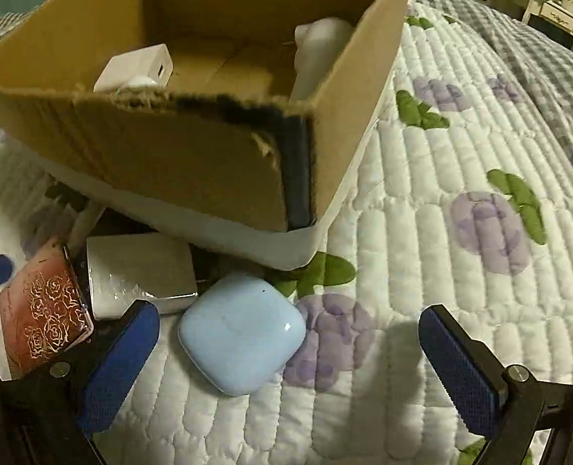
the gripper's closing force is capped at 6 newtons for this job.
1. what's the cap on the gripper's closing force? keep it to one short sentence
the closing force is capped at 6 newtons.
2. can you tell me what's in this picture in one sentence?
a gripper with blue pads is over a white quilt with purple flowers, near an open cardboard box, a pale blue rounded case and a few other small items.
3. The spot at pixel column 438, row 333 is how far from the camera (cm)? Leave out the unit.
9.4
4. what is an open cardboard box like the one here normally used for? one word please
storage
5. What's the range from the camera to the point @ column 136, row 69 (cm)? Leave out the unit.
18.8
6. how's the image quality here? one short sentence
it's a bit soft and grainy, but the main objects are easy to make out.
